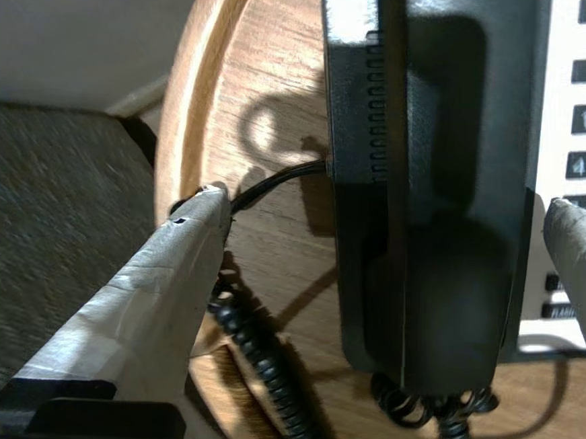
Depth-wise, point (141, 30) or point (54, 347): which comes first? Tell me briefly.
Point (54, 347) is nearer the lens.
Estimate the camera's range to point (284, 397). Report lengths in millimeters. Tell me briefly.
205 millimeters or so.
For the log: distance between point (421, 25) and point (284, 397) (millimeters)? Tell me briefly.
169 millimeters or so.
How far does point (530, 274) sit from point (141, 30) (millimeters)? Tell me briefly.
I'd say 489 millimeters.
